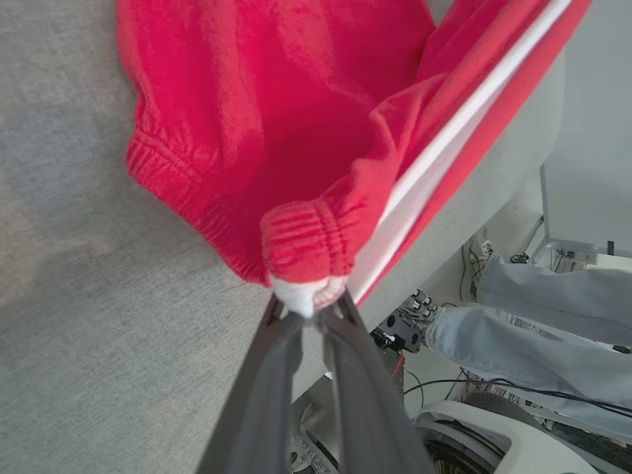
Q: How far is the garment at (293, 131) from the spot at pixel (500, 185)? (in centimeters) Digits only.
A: 34
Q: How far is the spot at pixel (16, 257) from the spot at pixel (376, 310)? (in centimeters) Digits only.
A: 24
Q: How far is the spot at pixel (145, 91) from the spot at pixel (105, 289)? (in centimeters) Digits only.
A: 9
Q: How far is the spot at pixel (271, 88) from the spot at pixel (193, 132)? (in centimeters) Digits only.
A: 5
